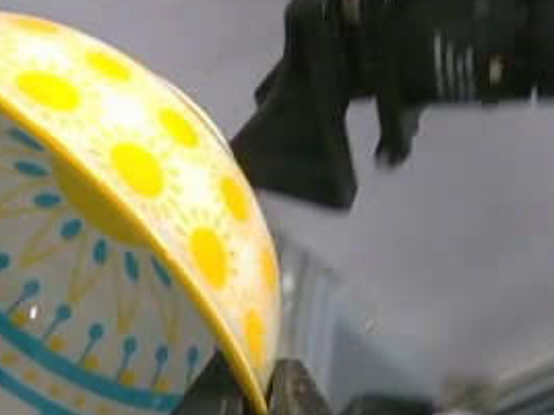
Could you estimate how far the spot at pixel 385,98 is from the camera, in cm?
36.3 cm

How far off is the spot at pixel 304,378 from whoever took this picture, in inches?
5.1 in

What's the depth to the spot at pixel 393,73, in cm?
35.8 cm

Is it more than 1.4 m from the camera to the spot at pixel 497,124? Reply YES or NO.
NO

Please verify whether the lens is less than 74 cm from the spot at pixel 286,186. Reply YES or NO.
YES

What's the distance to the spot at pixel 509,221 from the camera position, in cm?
70.1 cm

